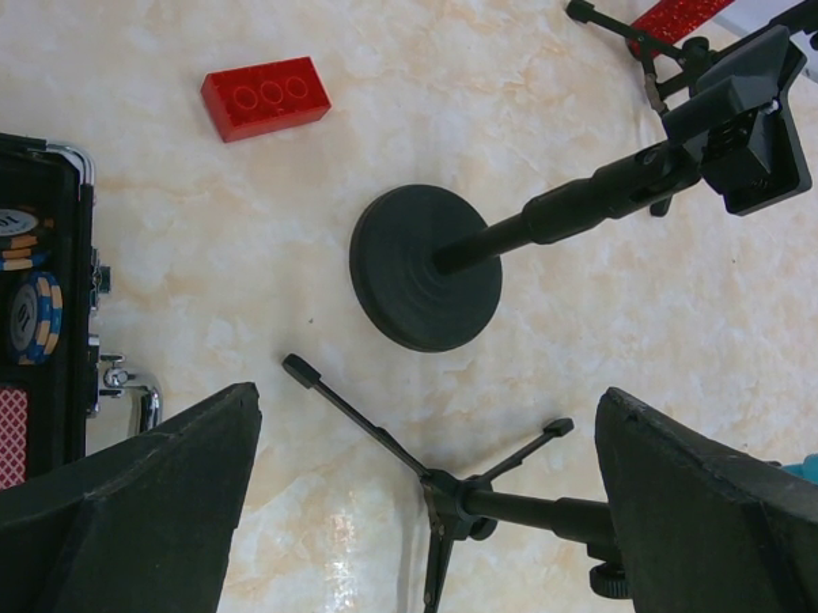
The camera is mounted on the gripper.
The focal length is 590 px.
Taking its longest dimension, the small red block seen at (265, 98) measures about 6.6 cm.
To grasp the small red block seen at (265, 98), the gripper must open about 3.5 cm.
